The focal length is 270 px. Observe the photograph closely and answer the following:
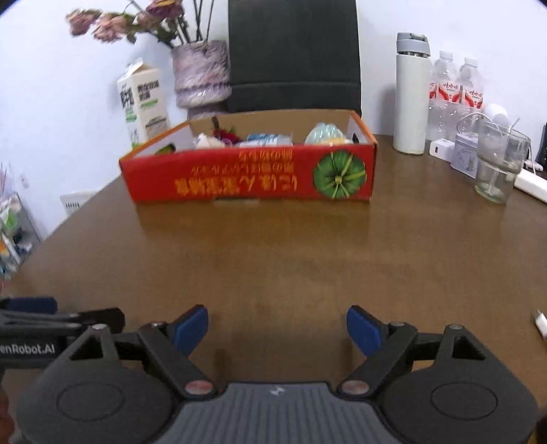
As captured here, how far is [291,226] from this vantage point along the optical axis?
0.26 m

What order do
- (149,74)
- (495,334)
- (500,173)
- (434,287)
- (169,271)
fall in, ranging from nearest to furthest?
(495,334), (434,287), (169,271), (500,173), (149,74)

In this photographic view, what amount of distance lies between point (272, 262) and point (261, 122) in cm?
33.6

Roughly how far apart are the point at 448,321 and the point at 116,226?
0.36 meters

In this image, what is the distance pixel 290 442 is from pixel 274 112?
48.8 cm

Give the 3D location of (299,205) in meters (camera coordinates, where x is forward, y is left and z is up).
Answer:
(0.292, -0.028, 0.018)

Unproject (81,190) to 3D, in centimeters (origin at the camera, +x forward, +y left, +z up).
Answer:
(88.7, 79.4, 14.8)

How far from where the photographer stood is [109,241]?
27.4cm

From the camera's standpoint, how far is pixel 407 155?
1.402 feet

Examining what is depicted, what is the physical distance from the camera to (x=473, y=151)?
326 mm

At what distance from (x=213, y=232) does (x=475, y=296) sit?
9.79 inches

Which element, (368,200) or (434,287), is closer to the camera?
(434,287)

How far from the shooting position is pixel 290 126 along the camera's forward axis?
0.47m

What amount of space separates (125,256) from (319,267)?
19.5 centimetres

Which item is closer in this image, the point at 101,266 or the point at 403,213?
the point at 101,266

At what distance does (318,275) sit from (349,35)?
1.374 ft

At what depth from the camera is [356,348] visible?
14.5cm

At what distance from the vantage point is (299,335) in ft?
0.52

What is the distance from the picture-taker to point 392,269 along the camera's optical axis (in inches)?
7.80

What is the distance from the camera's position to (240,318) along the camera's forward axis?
0.17 meters

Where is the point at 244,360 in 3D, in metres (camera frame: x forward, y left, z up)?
(0.145, 0.018, -0.084)

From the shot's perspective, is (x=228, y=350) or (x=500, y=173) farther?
(x=500, y=173)

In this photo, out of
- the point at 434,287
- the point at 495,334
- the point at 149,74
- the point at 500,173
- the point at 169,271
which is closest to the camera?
the point at 495,334
